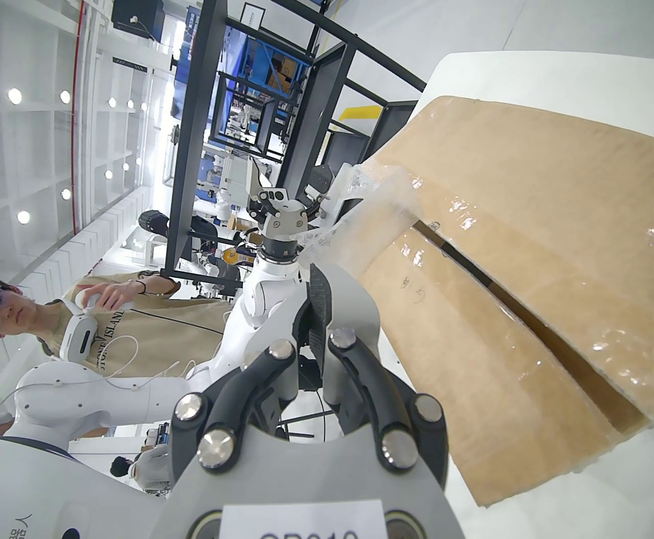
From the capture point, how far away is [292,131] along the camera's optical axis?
896 mm

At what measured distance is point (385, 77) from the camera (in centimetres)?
148.3

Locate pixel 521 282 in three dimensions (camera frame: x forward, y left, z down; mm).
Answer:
(161, -137, 11)

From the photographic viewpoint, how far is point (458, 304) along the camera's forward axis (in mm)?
212

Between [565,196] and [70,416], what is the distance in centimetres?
67.1

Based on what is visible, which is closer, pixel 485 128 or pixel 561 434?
pixel 561 434

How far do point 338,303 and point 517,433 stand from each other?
0.173m

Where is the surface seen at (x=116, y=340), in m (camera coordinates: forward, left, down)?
(0.769, 0.640, 0.239)

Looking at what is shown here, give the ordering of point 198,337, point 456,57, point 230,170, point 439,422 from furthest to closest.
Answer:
point 230,170 → point 198,337 → point 456,57 → point 439,422

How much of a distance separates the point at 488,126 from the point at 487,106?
23 millimetres

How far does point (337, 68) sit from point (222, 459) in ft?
2.527

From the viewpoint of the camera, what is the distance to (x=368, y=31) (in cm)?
177.1

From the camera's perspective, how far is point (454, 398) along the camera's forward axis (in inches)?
7.84

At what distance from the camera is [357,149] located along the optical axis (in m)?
1.562

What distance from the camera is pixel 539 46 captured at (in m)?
0.733

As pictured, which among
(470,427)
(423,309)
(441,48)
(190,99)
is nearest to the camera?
(470,427)

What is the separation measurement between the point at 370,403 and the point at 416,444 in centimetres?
1.5

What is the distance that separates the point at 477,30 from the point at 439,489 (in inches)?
61.10

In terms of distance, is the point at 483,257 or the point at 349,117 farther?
the point at 349,117

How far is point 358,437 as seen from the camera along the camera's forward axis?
0.062m

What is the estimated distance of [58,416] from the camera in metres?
0.357

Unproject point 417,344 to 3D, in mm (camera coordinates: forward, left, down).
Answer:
(242, -97, 79)

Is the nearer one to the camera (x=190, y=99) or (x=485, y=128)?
(x=485, y=128)
